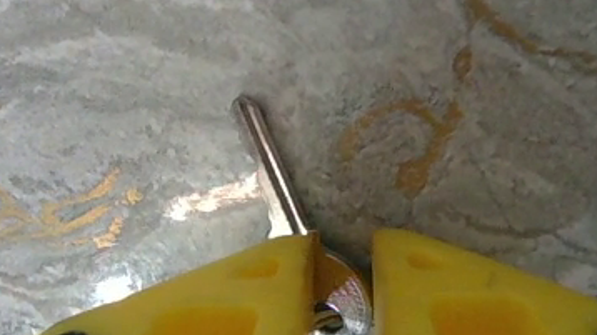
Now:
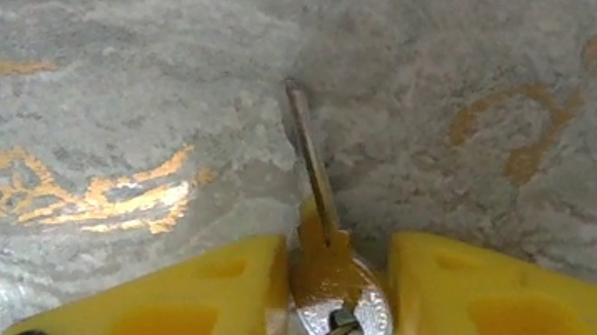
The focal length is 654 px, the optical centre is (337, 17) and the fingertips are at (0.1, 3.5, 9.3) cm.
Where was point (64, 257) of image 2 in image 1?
[32, 269]
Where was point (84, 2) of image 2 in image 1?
[11, 48]
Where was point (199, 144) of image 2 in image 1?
[123, 167]
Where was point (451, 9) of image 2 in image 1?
[321, 31]
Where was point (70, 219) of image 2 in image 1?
[32, 236]
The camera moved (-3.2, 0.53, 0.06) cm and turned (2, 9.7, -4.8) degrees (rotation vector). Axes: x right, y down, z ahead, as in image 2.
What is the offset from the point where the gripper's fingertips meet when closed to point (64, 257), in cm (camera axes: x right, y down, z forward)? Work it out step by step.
Match in image 1: (32, 269)
Lens distortion: small
Without the rotation = (32, 269) rotated by (-2, -9.7, 4.8) degrees = (-146, 289)
Shift in x = -146 - 64 = -210 px
Pixels from centre = -146 - 337 = -483 px
Depth = (focal length * move right - pixels from centre * move ahead) / shift = (654 * (-3.2) - (-483) * 0.06) / (-210) = (-2092.8 - (-28.98)) / (-210) = -2063.82 / (-210) = 9.8 cm
Right of the camera = (x - centre x) * depth / focal length = (64 - 337) * 9.8 / 654 = -4.1 cm
Down from the camera = (y - centre y) * depth / focal length = (257 - 17) * 9.8 / 654 = 3.6 cm
Offset = (right, down, depth) - fingertips = (-4.1, 3.6, 9.8) - (0.1, 3.5, 9.3) = (-4.2, 0.1, 0.5) cm
Between the fingers? maybe
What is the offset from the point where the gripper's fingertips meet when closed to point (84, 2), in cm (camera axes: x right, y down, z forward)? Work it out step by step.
Match in image 1: (11, 48)
Lens distortion: small
Without the rotation = (11, 48) rotated by (-2, -9.7, 4.8) degrees = (-145, 40)
Shift in x = -145 - 84 = -229 px
Pixels from centre = -145 - 337 = -482 px
Depth = (focal length * move right - pixels from centre * move ahead) / shift = (654 * (-3.2) - (-482) * 0.06) / (-229) = (-2092.8 - (-28.92)) / (-229) = -2063.88 / (-229) = 9.0 cm
Right of the camera = (x - centre x) * depth / focal length = (84 - 337) * 9.0 / 654 = -3.5 cm
Down from the camera = (y - centre y) * depth / focal length = (2 - 17) * 9.0 / 654 = -0.2 cm
Offset = (right, down, depth) - fingertips = (-3.5, -0.2, 9.0) - (0.1, 3.5, 9.3) = (-3.6, -3.7, -0.3) cm
Between the fingers? no
